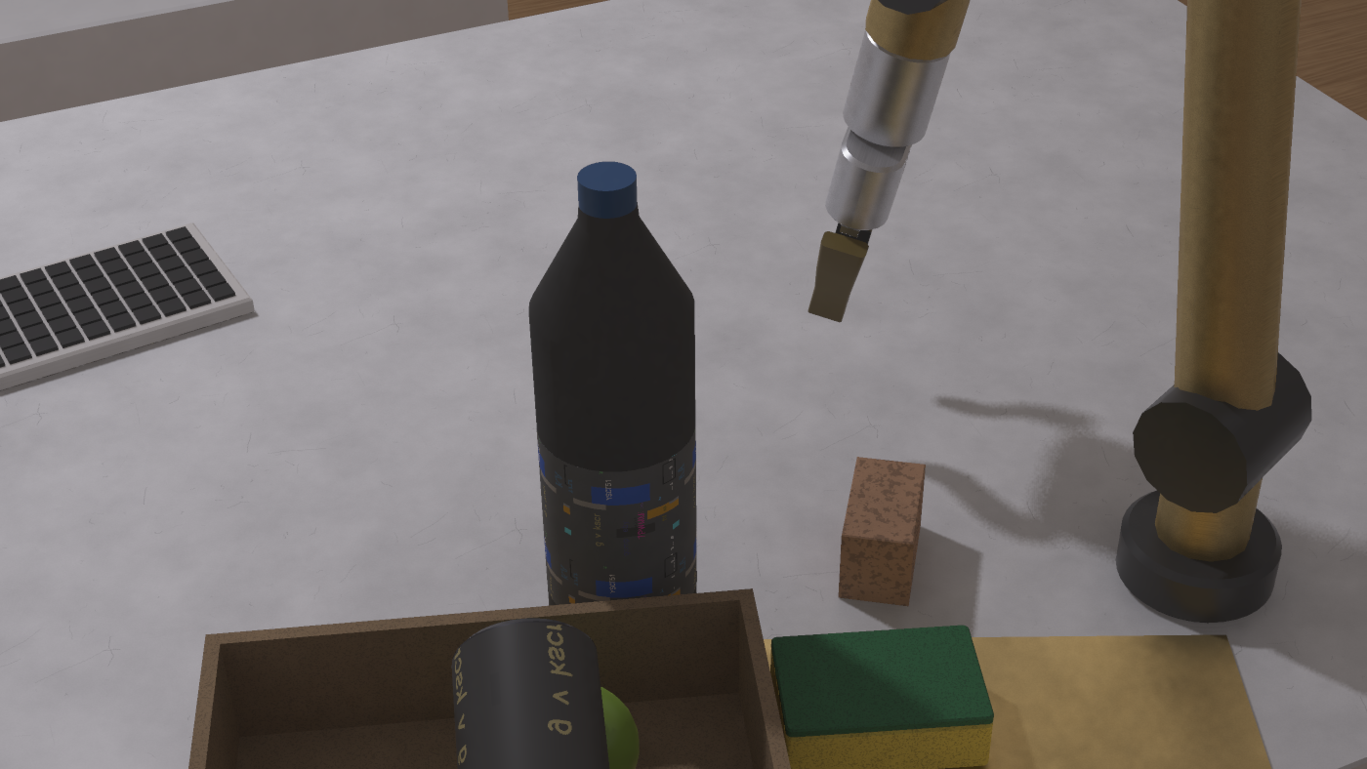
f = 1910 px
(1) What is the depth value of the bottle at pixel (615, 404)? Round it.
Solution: Roughly 39 inches
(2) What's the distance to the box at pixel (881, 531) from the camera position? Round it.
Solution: Roughly 45 inches
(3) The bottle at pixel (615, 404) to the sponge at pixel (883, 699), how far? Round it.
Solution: Roughly 9 inches
